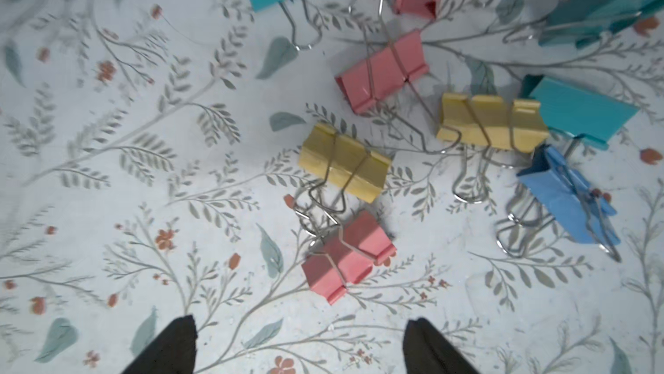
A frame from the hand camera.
The teal clip @ (576, 111) stays put; if you carried the pink binder clip @ (358, 247) there, would you move it right or left across the image?

Right.

Looking at this image, is the yellow clip @ (367, 181) placed to the right or the left of the blue clip @ (556, 183)?

Left.

To reach the pink binder clip @ (358, 247) in this image, which way should the teal clip @ (576, 111) go vertically?

Down.

